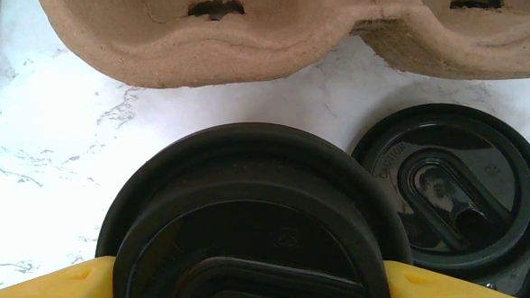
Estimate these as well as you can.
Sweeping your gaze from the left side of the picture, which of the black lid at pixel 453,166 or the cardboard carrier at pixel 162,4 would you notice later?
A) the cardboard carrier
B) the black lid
B) the black lid
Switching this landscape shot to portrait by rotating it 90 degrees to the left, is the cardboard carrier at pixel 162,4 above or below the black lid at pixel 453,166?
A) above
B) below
B) below
